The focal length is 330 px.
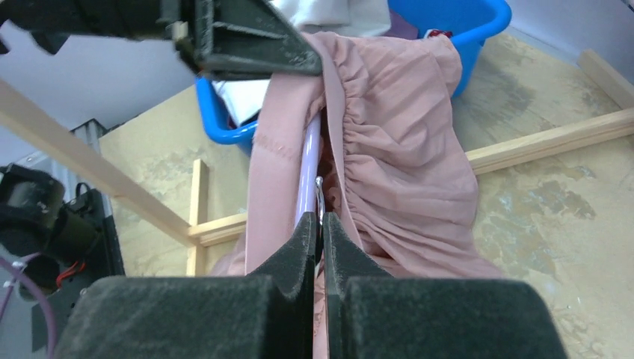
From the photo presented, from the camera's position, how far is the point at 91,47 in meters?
0.567

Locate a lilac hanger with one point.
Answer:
(308, 160)

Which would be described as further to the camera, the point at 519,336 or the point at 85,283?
the point at 85,283

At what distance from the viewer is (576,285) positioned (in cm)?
32.4

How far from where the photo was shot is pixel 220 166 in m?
0.514

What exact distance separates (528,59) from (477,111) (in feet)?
0.446

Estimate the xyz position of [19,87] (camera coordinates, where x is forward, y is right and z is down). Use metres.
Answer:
(0.555, -0.526, -0.169)

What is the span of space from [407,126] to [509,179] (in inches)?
8.14

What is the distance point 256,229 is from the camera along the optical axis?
0.230 meters

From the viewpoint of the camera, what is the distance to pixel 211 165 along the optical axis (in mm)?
518

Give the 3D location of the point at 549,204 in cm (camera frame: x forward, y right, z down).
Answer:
(37.4, 26.3, 2.3)

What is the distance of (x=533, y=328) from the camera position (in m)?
0.031

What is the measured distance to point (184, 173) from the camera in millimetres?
521

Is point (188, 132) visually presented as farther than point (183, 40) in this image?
Yes

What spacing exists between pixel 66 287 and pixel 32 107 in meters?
0.312

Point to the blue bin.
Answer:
(478, 25)

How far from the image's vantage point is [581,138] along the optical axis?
0.388 m

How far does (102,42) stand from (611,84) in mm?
800

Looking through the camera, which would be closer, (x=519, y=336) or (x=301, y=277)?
(x=519, y=336)
